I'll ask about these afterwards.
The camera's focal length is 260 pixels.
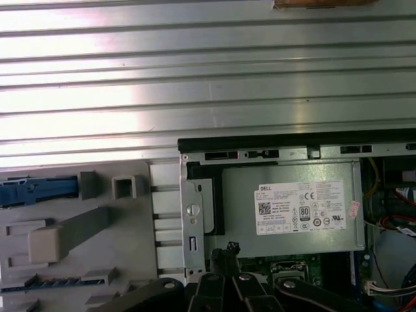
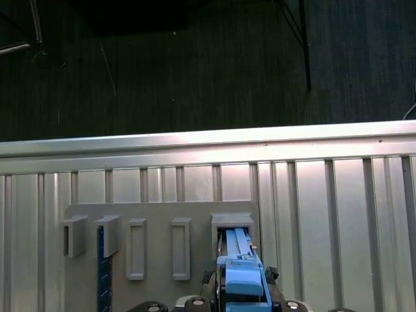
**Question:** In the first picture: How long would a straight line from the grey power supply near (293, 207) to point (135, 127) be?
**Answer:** 25.1 cm.

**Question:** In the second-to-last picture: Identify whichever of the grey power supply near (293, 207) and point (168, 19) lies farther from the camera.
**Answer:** Point (168, 19).

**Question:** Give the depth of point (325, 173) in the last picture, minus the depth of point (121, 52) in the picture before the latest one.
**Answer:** -10.4 cm.

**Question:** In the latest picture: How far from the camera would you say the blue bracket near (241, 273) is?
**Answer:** 11.3 cm.

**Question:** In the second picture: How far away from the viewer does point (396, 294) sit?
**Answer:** 26.5 cm.

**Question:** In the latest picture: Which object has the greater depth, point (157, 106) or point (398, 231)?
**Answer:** Point (157, 106).

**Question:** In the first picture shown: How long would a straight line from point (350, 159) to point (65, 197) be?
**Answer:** 31.0 cm.

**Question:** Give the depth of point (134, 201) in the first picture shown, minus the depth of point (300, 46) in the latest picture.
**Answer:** -66.5 cm.

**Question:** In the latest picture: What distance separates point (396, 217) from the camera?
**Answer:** 26.7 cm.

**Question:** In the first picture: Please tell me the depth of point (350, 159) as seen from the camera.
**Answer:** 21.8 cm.

